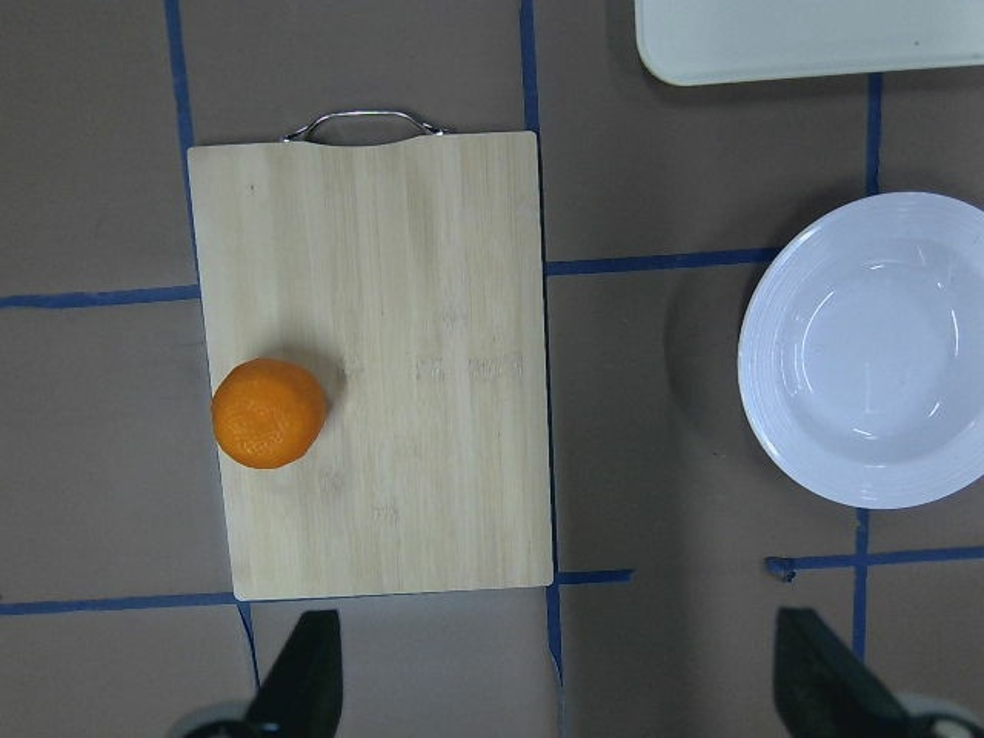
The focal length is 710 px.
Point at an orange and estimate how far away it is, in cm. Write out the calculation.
Location: (269, 412)
Edges: (234, 459), (301, 365)
Span in pixels = √((301 − 234)² + (459 − 365)²) = 115 px
True span ≈ 7.5 cm
Depth = focal length × true span / span in pixels = 710 × 7.5 / 115 = 46.3 cm
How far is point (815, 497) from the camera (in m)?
0.548
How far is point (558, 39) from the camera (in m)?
0.491
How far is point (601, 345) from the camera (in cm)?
52.6
